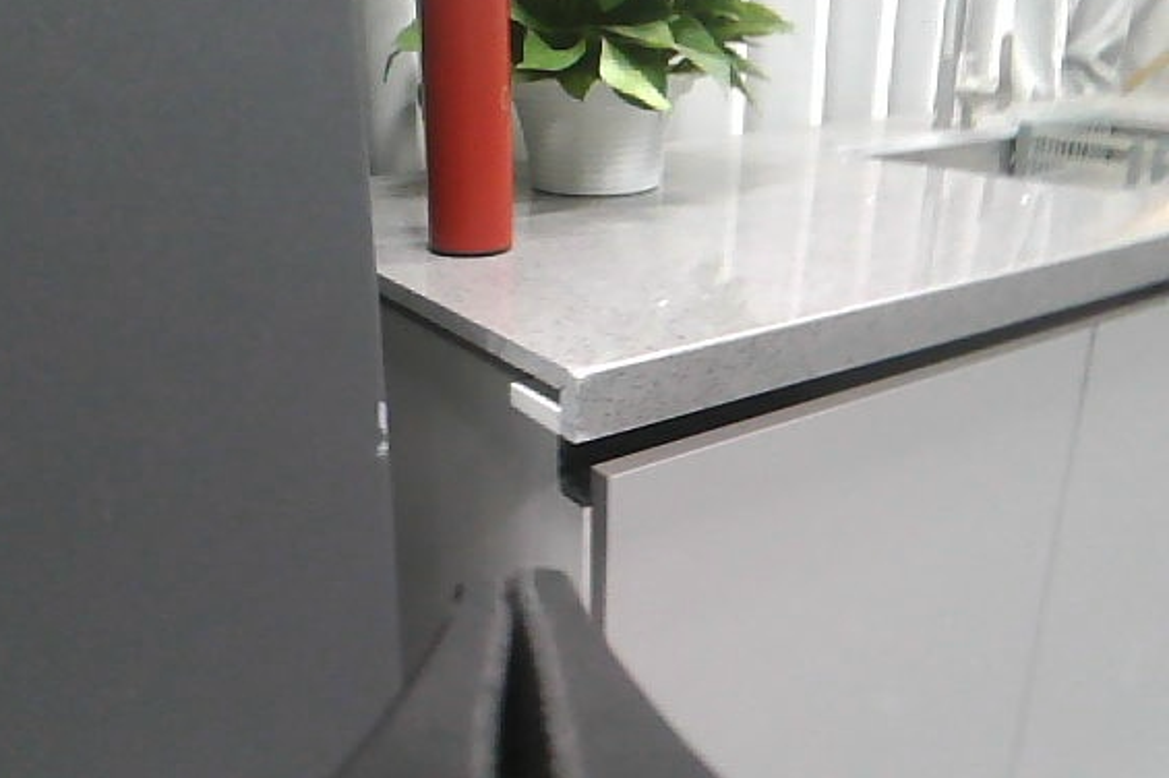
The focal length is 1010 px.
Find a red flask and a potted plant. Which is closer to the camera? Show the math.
Red flask: pixel (466, 90), depth: about 81.5 cm
Potted plant: pixel (601, 11), depth: about 93.8 cm
Depths: 81.5 < 93.8
Closer to the camera: red flask
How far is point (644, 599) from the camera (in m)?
0.68
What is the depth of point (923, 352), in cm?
77.3
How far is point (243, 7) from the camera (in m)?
0.40
